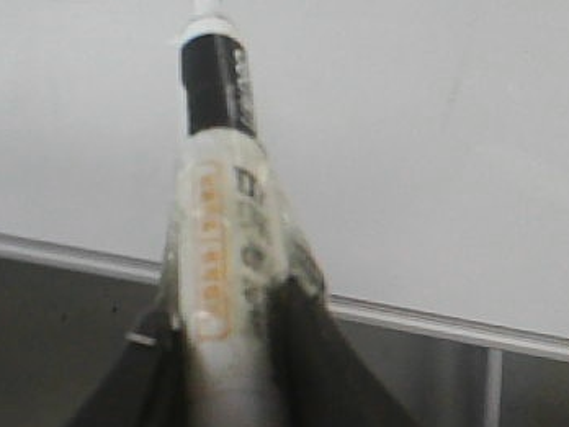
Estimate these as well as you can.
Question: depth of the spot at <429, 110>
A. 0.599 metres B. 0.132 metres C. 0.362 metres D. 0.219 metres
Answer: C

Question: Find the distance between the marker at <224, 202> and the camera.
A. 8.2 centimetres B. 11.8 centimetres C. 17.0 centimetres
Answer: B

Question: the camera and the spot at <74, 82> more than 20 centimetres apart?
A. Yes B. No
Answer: A

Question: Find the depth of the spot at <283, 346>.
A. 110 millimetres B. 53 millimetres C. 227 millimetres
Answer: A

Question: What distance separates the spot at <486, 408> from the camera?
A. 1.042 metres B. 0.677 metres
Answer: A

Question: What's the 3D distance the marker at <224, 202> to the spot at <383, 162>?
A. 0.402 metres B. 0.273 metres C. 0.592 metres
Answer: B

